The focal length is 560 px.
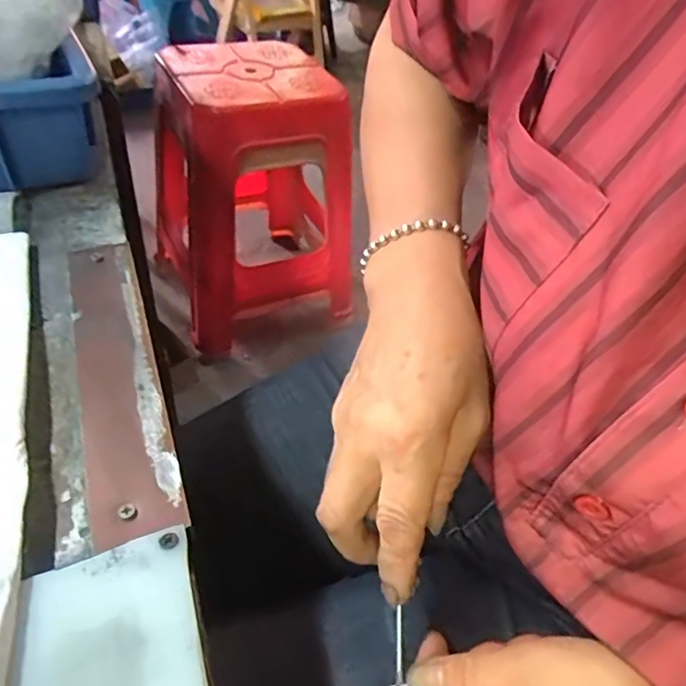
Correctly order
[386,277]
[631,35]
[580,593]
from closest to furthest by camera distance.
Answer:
[631,35] < [580,593] < [386,277]

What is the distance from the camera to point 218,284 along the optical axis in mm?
1054

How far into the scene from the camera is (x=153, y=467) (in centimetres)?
24.6

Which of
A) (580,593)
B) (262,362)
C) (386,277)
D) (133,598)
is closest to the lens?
(133,598)

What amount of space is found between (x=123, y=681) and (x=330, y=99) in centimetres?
92.5

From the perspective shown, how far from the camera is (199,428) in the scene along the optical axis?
0.393m

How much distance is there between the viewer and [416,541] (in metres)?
0.244

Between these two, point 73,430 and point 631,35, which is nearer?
point 631,35

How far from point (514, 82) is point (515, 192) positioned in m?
0.054

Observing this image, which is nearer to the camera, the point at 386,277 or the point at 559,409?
the point at 559,409

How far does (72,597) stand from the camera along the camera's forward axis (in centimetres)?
20.2

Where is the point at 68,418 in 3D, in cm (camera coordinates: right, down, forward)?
(-13.1, 3.6, 26.6)

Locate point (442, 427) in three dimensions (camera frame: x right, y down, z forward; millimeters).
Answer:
(42, 36, 238)

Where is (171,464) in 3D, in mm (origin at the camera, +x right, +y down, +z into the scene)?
(-77, 54, 249)

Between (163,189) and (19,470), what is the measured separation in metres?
1.119

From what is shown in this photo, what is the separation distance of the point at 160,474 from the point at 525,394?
0.160 meters

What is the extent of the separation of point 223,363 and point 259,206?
49.7cm

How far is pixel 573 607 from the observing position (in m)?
0.239

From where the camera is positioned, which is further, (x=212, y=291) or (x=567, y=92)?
(x=212, y=291)

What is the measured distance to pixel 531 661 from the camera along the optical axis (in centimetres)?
23.6

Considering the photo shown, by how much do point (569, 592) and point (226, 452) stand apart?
0.740 ft

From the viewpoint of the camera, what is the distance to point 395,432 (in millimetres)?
236

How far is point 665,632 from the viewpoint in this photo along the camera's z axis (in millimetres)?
218
